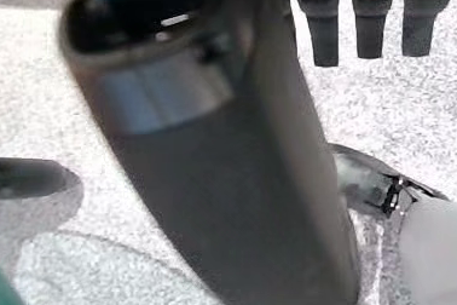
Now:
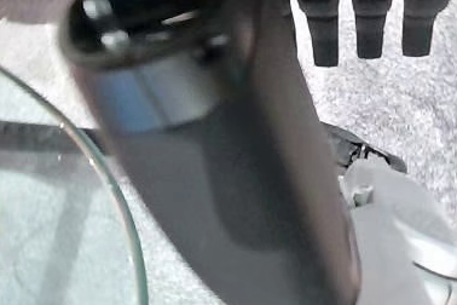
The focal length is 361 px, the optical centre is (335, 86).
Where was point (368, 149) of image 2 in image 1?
[406, 183]
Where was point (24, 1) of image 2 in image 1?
out of view
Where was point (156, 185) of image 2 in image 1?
on the gripper
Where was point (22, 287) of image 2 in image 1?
out of view
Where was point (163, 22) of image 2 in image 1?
on the gripper
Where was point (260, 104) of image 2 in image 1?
on the gripper
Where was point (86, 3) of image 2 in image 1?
on the gripper
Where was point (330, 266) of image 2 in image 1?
on the gripper
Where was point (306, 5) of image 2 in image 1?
on the gripper
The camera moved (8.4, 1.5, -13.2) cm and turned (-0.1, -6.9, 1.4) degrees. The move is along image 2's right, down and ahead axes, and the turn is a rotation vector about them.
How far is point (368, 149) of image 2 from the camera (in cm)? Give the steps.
In image 1: (406, 183)
Lens distortion: small
With the camera's turn undone = (406, 183) rotated by (0.1, 6.9, -1.4) degrees = (455, 183)
Disparity in x = 455 - 368 = 87 px
Pixels from centre = 455 - 335 = 120 px
Depth = (focal length * move right - pixels from centre * move ahead) / disparity = (361 * 8.4 - 120 * (-13.2)) / 87 = (3032.4 - (-1584)) / 87 = 4616.4 / 87 = 53.1 cm
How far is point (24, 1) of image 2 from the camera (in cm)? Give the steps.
In image 1: out of view, so can't triangulate
Depth by eye ≈ 62.8 cm
